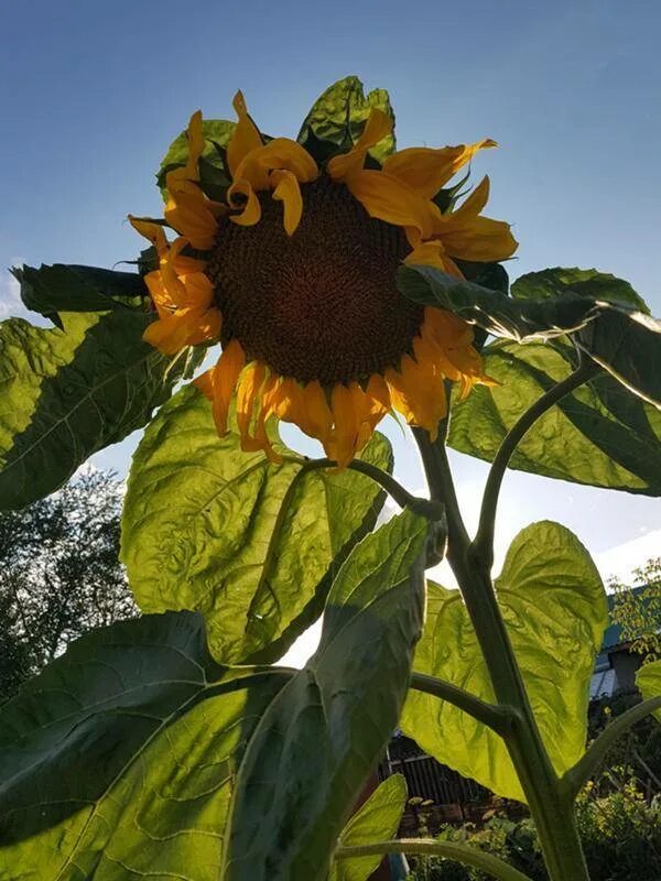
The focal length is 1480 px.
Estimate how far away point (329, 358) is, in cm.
117.7
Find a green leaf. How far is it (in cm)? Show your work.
Pixel: (237, 531)
Opposite edges: (131, 474), (329, 579)
Apparent size = sqrt((329 - 131)**2 + (579 - 474)**2) = 224 px
Actual size ~ 18.1 cm
Depth = focal length * actual size / apparent size = 1480 * 18.1 / 224 = 119.6 cm
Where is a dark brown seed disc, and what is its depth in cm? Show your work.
Pixel: (315, 287)
Opposite edges: (218, 235), (410, 340)
Apparent size = sqrt((410 - 218)**2 + (340 - 235)**2) = 219 px
Actual size ~ 17.0 cm
Depth = focal length * actual size / apparent size = 1480 * 17.0 / 219 = 114.9 cm
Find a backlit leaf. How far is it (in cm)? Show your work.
Pixel: (541, 651)
Opposite edges: (457, 770), (576, 539)
Apparent size = sqrt((576 - 457)**2 + (770 - 539)**2) = 260 px
Actual size ~ 21.3 cm
Depth = focal length * actual size / apparent size = 1480 * 21.3 / 260 = 121.2 cm
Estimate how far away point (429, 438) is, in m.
1.089
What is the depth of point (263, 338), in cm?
116.6
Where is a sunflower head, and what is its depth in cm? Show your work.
Pixel: (318, 270)
Opposite edges: (236, 95), (431, 432)
Apparent size = sqrt((431 - 236)**2 + (432 - 95)**2) = 389 px
Actual size ~ 29.7 cm
Depth = focal length * actual size / apparent size = 1480 * 29.7 / 389 = 113.0 cm
